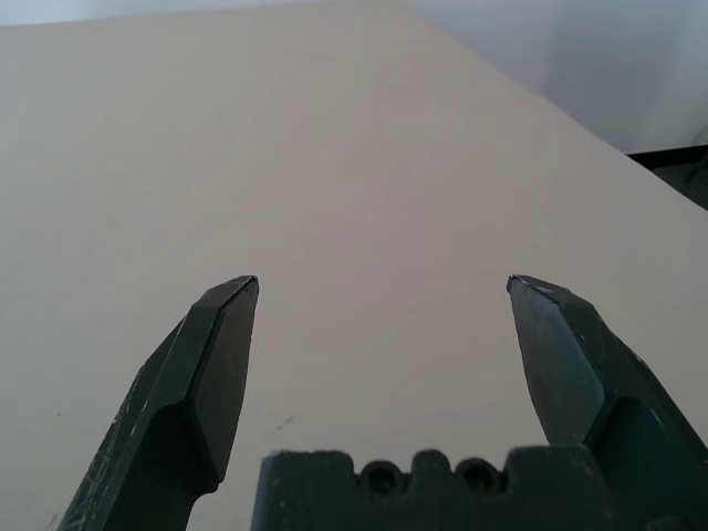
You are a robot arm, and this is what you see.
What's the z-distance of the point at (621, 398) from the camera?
Around 0.074 meters.
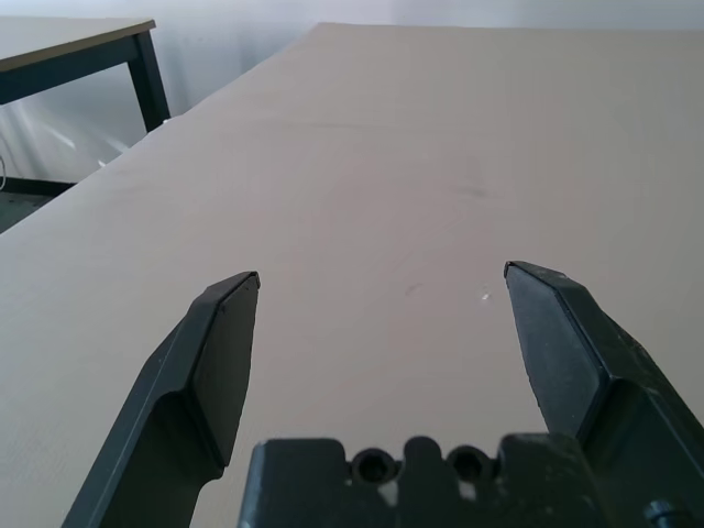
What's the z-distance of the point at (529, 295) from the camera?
Around 0.108 meters.
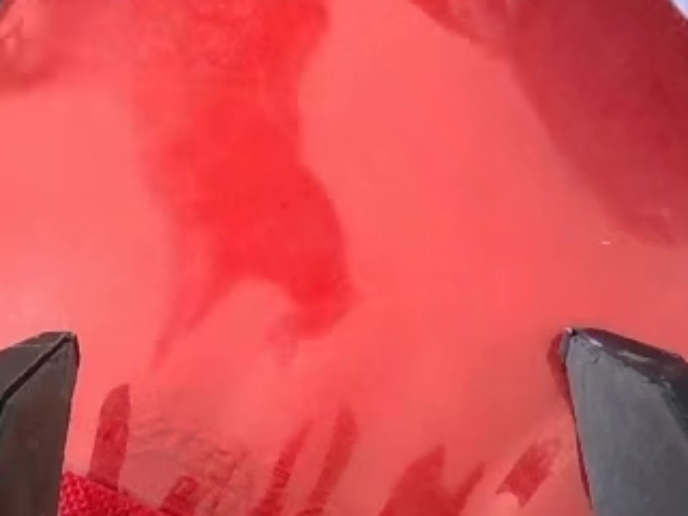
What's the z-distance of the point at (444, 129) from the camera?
Around 0.137 meters.
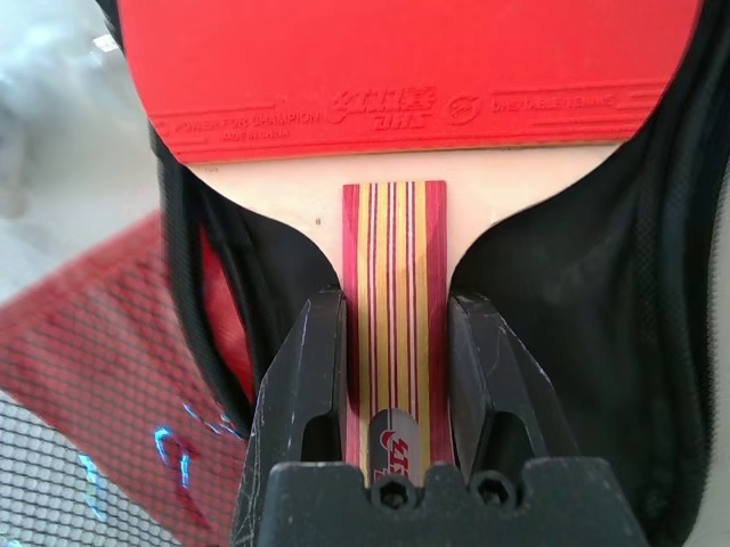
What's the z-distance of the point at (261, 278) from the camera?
Around 0.146 meters.
